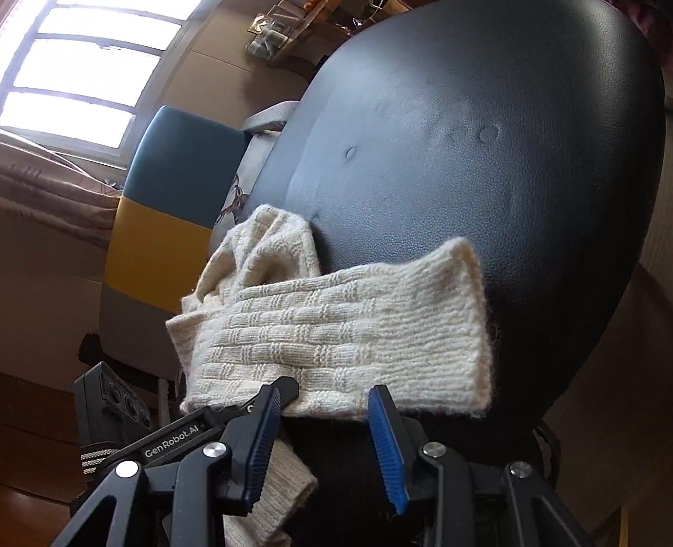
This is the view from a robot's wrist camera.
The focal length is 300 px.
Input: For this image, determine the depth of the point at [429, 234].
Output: 18.3 centimeters
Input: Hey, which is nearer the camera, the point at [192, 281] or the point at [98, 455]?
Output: the point at [98, 455]
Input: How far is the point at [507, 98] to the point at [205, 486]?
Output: 25.0 centimeters
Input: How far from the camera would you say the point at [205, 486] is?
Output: 5.4 centimeters
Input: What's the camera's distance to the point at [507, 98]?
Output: 15.4 centimeters
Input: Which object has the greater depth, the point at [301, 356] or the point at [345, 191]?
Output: the point at [345, 191]
